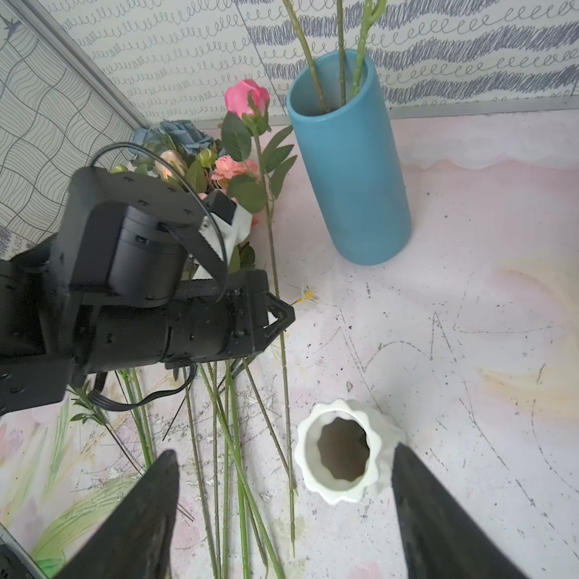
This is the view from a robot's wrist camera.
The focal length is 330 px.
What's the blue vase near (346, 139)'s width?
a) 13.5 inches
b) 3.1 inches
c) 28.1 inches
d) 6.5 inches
b) 3.1 inches
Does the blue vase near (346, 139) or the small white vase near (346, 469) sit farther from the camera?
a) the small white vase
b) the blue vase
b) the blue vase
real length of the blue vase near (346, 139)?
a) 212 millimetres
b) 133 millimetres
a) 212 millimetres
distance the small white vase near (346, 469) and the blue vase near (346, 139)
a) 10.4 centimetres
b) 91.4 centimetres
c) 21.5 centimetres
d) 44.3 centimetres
c) 21.5 centimetres
